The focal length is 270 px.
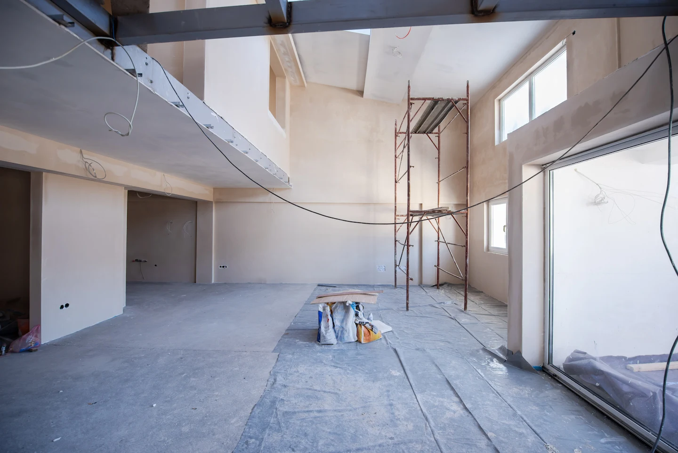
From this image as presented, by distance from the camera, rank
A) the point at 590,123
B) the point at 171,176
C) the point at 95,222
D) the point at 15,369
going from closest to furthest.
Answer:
the point at 590,123
the point at 15,369
the point at 95,222
the point at 171,176

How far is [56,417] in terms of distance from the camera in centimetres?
174

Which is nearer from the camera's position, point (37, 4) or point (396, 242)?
point (37, 4)

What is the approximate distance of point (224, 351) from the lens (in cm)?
268

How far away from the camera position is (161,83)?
177 centimetres

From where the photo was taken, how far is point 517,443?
152 centimetres

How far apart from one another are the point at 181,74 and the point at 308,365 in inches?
115

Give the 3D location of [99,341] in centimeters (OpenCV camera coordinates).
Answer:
(-261, 125, 296)

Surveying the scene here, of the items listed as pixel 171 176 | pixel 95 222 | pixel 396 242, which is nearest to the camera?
pixel 95 222

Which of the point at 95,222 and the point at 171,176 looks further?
the point at 171,176

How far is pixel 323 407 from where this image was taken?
182 cm

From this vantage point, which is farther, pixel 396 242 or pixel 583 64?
pixel 396 242

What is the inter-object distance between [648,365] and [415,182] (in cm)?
442

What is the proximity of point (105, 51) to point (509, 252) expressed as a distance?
3154mm

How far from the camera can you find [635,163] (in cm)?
202

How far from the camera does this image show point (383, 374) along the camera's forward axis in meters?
2.26

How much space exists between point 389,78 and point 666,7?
4202mm

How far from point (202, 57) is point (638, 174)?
3.67 metres

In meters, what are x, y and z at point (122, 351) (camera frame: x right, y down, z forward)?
(-2.16, 1.24, 2.70)

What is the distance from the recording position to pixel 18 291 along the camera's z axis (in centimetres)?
342

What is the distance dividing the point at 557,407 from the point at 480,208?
397 centimetres

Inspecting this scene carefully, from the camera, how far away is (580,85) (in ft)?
9.61

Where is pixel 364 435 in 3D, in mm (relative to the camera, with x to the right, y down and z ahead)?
(149, 1214, 1581)
